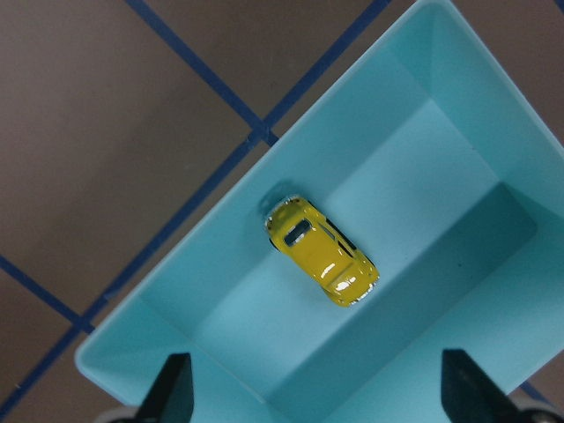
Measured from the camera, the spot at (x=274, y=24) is 0.315 metres away.
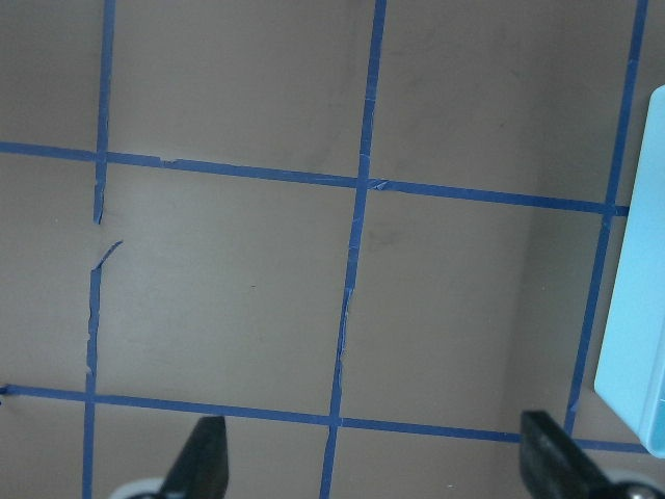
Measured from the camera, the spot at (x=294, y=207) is 0.458 metres away.
